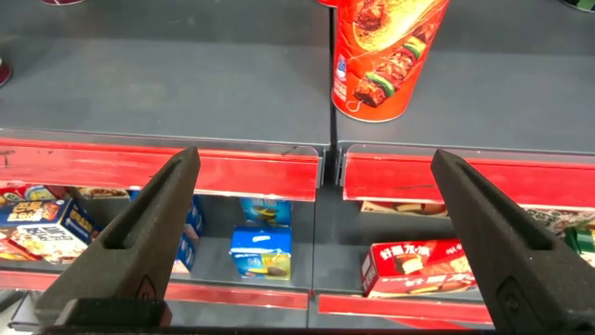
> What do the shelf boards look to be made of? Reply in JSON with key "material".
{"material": "grey painted metal"}
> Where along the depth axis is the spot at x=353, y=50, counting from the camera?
20.7cm.
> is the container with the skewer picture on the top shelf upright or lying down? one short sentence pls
It's standing upright on the shelf.
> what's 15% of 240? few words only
36
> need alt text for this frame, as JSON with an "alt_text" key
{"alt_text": "Wrist camera view of grey store shelves with red edge strips, stocked with packaged groceries, with dark gripper fingers in the foreground"}
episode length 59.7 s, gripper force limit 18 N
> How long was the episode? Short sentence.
The episode was 59.7 s long.
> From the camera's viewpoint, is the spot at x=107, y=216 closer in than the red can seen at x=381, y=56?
No.
